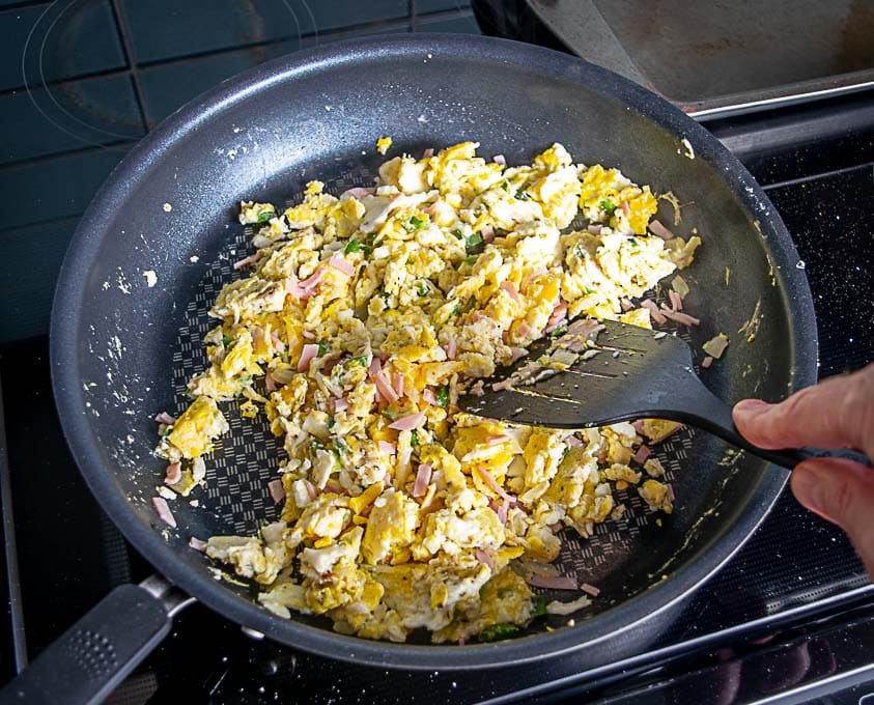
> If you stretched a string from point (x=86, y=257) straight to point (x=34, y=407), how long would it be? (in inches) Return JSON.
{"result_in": 2.8}
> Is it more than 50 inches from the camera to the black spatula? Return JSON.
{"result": false}
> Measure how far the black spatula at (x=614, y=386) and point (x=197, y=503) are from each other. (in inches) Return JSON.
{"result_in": 6.7}
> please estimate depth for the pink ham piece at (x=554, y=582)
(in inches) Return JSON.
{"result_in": 19.9}
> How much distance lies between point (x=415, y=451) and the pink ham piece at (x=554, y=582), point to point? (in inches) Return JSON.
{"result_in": 3.0}
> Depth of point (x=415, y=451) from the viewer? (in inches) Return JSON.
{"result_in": 20.8}
